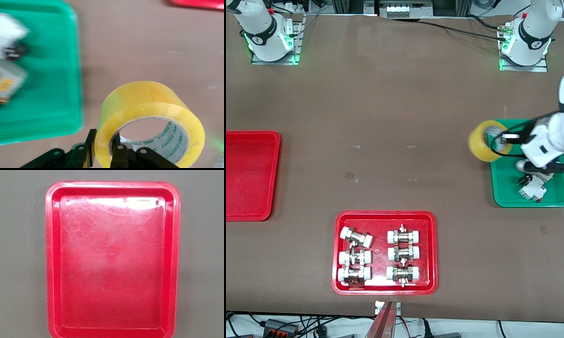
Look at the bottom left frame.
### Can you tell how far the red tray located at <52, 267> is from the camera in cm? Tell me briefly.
Looks like 53.5 cm.

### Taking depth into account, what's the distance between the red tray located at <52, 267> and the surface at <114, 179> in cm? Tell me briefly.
Somewhere around 21.9 cm.

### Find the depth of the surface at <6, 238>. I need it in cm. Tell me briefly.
I'd estimate 56.0 cm.

